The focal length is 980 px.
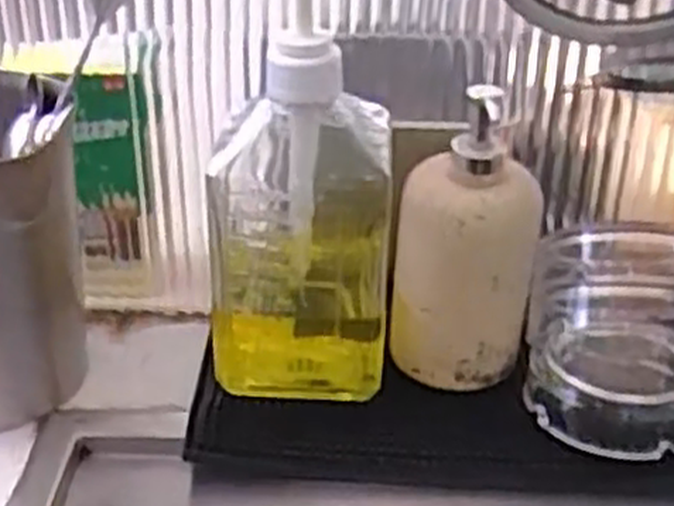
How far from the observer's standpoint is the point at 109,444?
56.5 centimetres

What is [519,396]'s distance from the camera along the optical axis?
58.1 centimetres

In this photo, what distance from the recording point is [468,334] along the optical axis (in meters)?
0.573

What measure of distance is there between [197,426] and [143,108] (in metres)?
0.211

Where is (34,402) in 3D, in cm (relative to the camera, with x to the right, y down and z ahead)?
(-17.9, 8.8, 56.6)

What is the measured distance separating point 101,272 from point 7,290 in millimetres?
154

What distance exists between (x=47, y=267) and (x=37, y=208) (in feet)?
0.132

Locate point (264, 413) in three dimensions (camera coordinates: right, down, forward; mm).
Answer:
(-44, 97, 585)

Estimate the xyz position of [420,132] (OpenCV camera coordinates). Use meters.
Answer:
(0.051, -0.074, 0.609)

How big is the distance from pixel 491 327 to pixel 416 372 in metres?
0.055

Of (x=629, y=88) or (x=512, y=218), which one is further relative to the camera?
(x=629, y=88)

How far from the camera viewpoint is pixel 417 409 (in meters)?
0.588

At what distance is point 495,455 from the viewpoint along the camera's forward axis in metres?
0.553

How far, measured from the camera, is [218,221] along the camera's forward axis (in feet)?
1.743

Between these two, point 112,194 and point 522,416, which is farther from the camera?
point 112,194

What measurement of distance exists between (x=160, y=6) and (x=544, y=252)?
28.1 cm

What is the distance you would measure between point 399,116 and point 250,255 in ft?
0.480

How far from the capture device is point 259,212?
51.8 centimetres

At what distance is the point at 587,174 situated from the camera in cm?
64.2

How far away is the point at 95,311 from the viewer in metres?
0.666

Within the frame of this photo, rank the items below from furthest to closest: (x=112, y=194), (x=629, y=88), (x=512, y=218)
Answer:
(x=112, y=194), (x=629, y=88), (x=512, y=218)

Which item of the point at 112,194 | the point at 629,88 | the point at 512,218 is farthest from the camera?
the point at 112,194

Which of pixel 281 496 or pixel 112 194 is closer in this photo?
pixel 281 496
